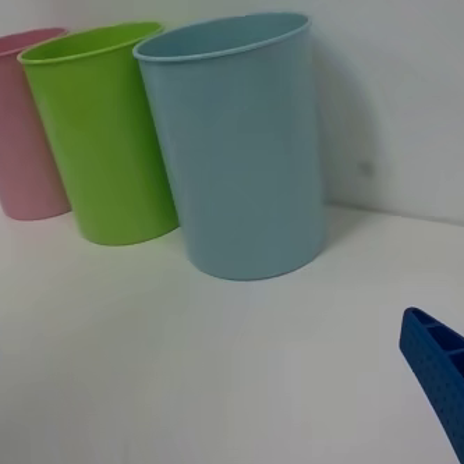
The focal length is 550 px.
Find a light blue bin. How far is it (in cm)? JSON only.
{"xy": [236, 123], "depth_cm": 45.4}
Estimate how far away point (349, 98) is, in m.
0.560
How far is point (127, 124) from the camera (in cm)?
57.1
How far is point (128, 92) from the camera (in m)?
0.559
